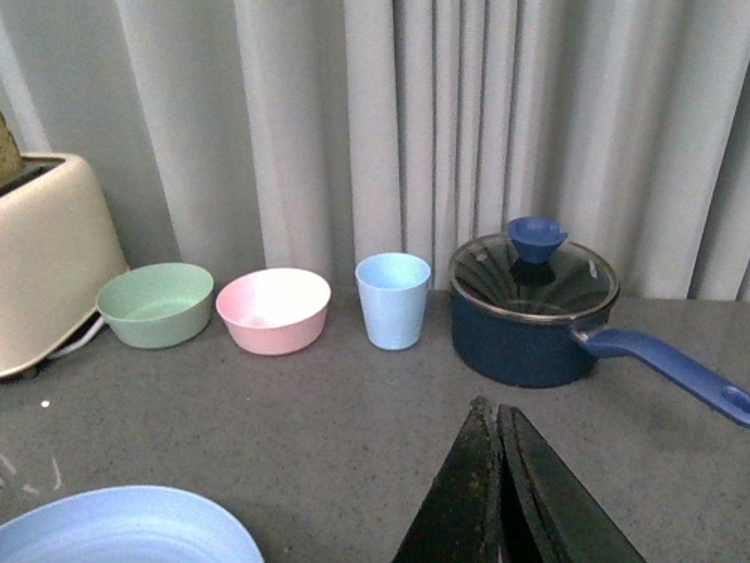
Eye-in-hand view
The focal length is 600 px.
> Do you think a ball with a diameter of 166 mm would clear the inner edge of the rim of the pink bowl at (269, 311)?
nope
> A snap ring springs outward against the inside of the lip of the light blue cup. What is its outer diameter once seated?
72 mm
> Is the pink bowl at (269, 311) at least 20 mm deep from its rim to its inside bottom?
yep
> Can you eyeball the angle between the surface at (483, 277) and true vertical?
87°
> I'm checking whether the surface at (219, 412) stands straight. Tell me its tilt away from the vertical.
90°
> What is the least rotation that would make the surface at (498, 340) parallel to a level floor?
87°
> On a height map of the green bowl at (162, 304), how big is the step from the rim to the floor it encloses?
34 mm
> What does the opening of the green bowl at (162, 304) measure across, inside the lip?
110 mm
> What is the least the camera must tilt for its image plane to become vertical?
30°
